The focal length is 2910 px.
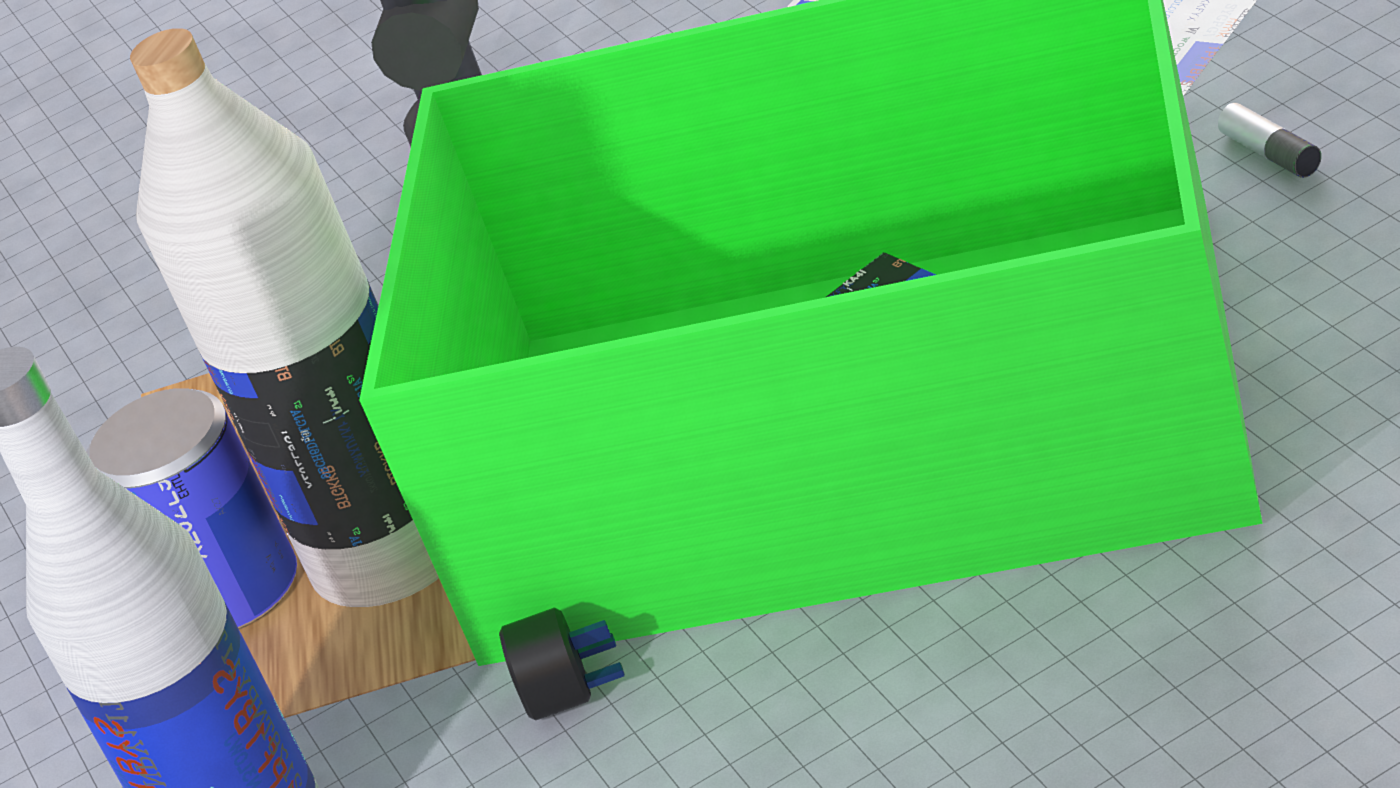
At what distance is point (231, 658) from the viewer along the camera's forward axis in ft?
4.09

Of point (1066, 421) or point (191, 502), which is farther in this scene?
point (191, 502)

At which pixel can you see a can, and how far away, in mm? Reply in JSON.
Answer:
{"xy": [202, 492], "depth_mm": 1430}

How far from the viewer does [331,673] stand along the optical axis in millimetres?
1435

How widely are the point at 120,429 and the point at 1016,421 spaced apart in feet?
1.50

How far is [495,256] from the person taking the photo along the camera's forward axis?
5.140ft

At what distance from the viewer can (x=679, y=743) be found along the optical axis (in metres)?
1.33

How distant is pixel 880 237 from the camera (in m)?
1.55

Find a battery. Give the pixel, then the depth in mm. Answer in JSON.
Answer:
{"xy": [1269, 140], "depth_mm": 1539}

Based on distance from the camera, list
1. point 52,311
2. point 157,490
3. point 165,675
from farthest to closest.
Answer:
point 52,311 → point 157,490 → point 165,675

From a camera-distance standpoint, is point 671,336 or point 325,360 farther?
point 325,360

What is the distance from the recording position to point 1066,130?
4.945ft

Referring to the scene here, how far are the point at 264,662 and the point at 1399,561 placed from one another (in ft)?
1.83

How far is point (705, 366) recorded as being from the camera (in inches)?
50.78

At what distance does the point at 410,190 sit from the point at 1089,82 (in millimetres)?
351

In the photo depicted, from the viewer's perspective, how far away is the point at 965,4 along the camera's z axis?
4.799 feet

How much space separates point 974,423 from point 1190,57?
430 mm

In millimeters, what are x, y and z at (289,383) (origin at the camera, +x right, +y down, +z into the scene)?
(-195, -5, 1380)

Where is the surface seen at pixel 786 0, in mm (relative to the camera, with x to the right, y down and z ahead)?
(54, -247, 1824)
